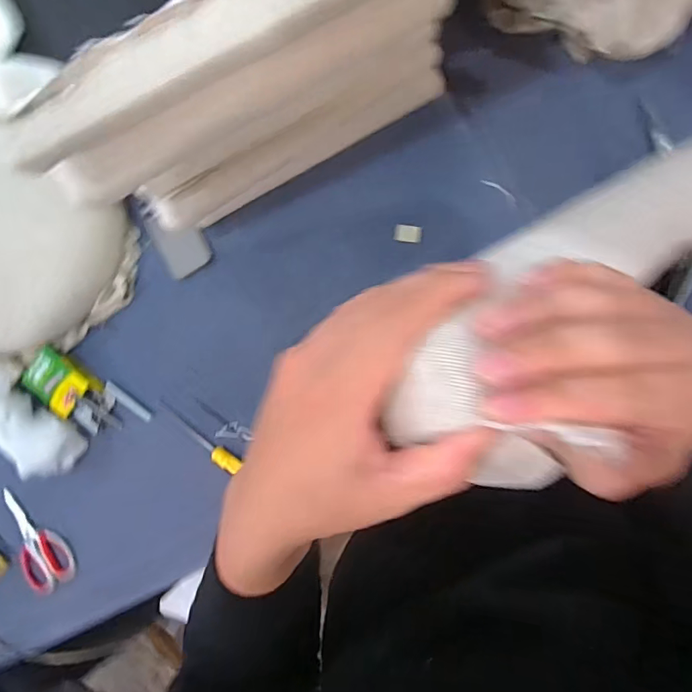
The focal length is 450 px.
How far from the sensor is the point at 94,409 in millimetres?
799

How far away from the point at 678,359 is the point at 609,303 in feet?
0.106

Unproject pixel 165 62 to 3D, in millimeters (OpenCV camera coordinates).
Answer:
(-150, -236, 374)

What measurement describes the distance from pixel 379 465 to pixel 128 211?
746mm

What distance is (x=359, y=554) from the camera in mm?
348

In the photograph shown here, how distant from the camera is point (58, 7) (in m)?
0.392

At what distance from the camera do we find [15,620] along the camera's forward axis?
2.752ft

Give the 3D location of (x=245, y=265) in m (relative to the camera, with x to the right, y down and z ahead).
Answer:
(-0.177, -0.141, 0.791)

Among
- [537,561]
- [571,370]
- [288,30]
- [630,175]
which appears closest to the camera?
[571,370]

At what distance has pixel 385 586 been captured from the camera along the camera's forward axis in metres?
0.344

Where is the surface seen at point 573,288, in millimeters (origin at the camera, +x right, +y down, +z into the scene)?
(93, -23, 183)

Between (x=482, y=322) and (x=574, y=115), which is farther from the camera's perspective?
(x=574, y=115)

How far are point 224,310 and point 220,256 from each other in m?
0.096

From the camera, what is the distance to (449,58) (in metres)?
0.710

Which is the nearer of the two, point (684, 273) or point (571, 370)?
point (571, 370)

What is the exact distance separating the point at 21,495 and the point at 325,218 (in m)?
0.762

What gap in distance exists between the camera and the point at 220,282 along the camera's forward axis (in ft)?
2.619

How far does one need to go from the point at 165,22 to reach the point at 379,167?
390mm

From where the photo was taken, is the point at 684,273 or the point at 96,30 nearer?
the point at 96,30

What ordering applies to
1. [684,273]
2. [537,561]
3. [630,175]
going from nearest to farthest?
[537,561] < [630,175] < [684,273]

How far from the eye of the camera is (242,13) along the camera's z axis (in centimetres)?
36.6

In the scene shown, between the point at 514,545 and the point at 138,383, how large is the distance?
0.693m

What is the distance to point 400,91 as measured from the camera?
0.639 m
